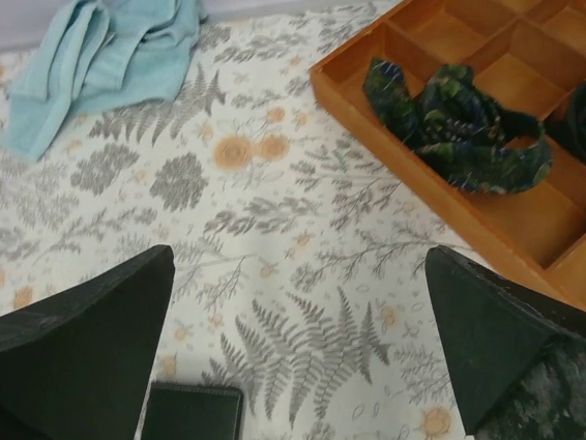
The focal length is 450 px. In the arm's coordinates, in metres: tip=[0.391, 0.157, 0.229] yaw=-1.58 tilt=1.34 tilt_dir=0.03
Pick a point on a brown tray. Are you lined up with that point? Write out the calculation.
Brown tray: pixel (524, 15)
Going straight down, the gripper lands at: (354, 350)
Gap right in the image ~ 0.170 m
Gap up in the image ~ 0.273 m
Image right, in the arm's axes = (cos(yaw), sin(yaw)) = (cos(-1.58), sin(-1.58)) = (-0.009, -1.000)
Image up, in the arm's axes = (-sin(yaw), cos(yaw)) = (1.000, -0.009)
Move = gap right * image right + gap up * image up = 0.170 * (-0.009, -1.000) + 0.273 * (1.000, -0.009) = (0.271, -0.172) m
Goal = tip + move = (0.391, 0.157) + (0.271, -0.172) = (0.662, -0.015) m
Distance to move = sqrt(0.271**2 + (-0.172)**2) = 0.321 m
Lined up (within 0.02 m)? 0.321 >= 0.02, so no
